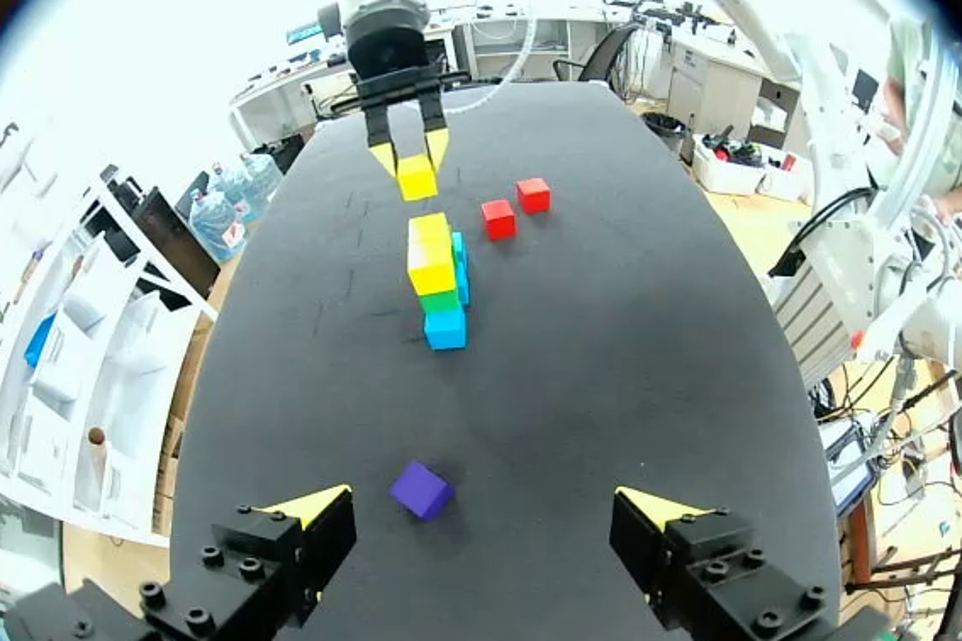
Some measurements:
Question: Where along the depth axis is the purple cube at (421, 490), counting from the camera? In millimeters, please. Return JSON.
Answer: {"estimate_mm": 235}

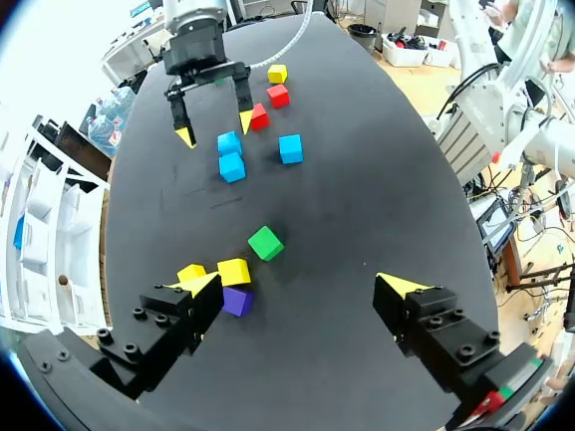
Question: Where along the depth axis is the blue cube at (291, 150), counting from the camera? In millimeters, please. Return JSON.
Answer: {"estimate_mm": 289}

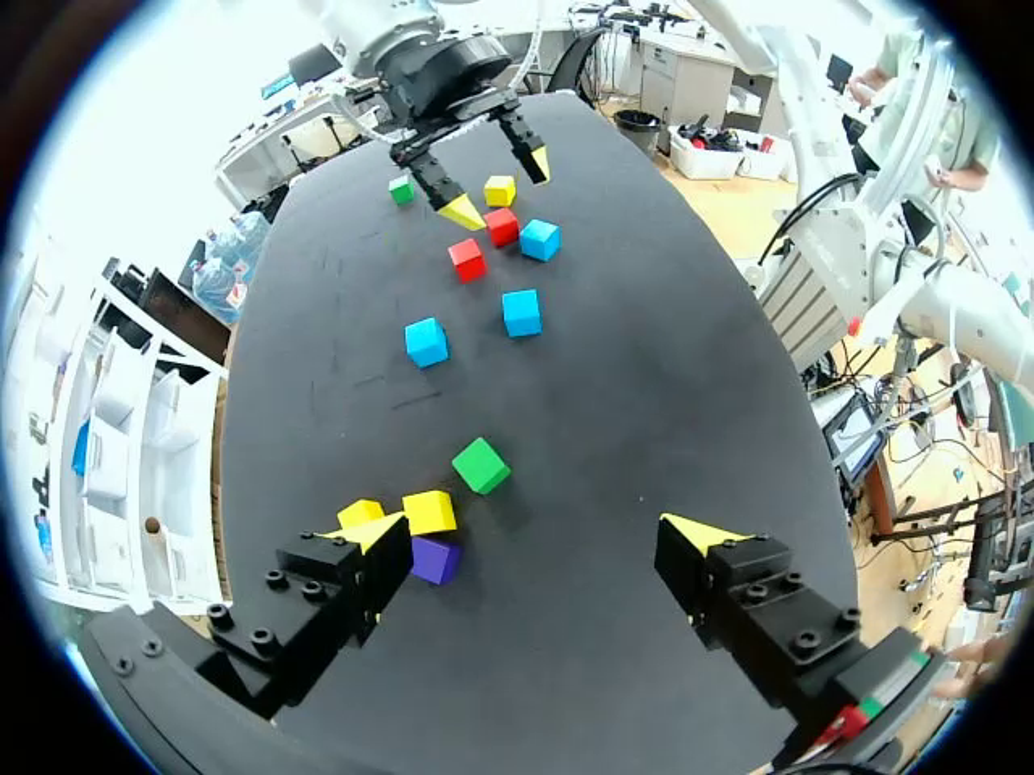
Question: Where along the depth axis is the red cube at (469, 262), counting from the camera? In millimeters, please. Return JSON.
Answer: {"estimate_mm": 323}

